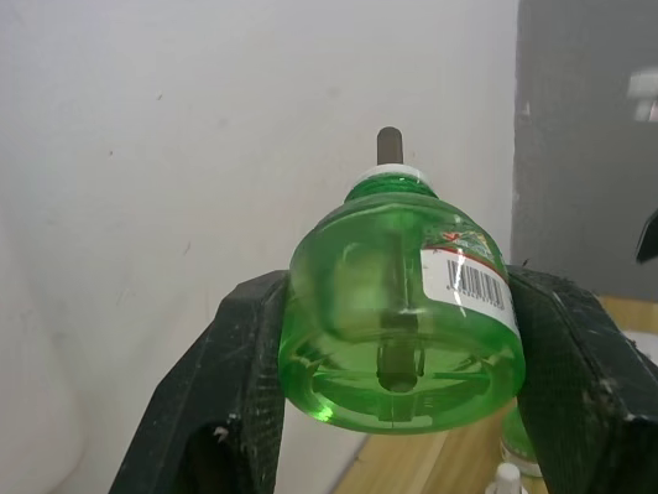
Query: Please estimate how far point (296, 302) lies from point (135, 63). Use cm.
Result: 12.7
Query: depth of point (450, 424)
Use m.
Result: 0.090
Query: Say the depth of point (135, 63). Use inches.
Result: 6.7
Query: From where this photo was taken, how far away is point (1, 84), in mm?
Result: 134
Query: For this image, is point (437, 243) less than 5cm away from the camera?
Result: No
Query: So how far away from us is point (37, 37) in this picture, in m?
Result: 0.140
